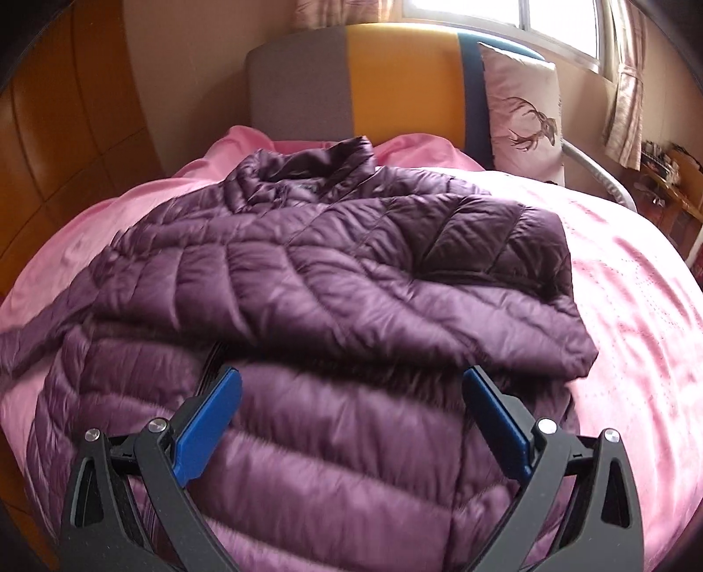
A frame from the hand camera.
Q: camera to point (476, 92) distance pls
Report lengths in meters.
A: ~0.63 m.
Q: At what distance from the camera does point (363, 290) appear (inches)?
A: ~6 in.
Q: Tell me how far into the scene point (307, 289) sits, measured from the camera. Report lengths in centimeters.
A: ~16 cm.
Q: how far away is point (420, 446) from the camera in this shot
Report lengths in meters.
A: ~0.11 m.
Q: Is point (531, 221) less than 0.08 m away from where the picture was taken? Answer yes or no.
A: No.
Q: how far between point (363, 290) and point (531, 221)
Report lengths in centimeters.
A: ~14 cm.
